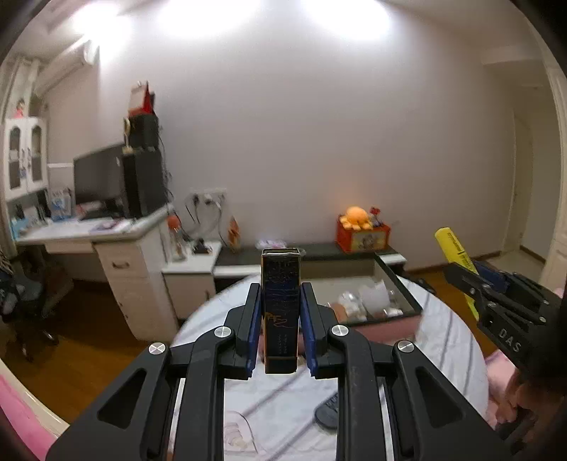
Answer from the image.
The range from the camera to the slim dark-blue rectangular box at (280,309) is 101 millimetres.
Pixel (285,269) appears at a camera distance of 103 millimetres.
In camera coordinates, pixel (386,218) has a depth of 1533 millimetres.
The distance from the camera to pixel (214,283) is 1152 millimetres.
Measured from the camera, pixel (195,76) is 1076 millimetres away.
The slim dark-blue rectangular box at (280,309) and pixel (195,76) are 1534 millimetres apart.
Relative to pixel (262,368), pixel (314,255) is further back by 237 millimetres.
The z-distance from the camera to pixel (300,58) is 1097 millimetres.
